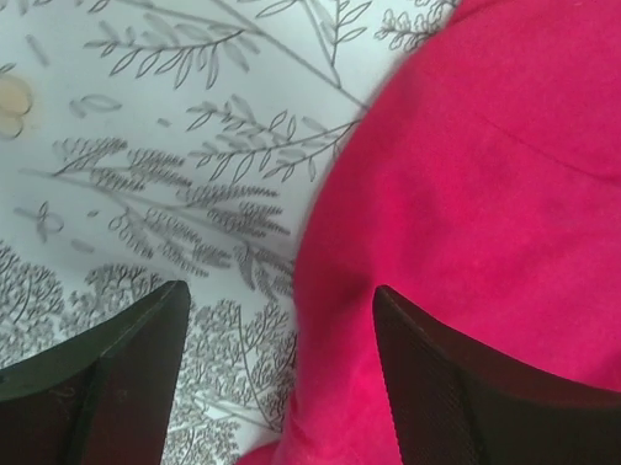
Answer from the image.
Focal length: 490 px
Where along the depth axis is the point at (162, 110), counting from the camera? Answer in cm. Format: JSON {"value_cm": 12.4}
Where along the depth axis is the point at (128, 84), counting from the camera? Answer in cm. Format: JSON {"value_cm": 11.9}
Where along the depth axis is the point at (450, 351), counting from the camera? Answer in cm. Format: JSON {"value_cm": 9.2}
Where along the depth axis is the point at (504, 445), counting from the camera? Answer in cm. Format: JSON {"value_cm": 6.3}
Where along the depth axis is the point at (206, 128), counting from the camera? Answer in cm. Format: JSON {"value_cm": 12.8}
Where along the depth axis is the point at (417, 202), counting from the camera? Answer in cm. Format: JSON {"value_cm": 14.5}
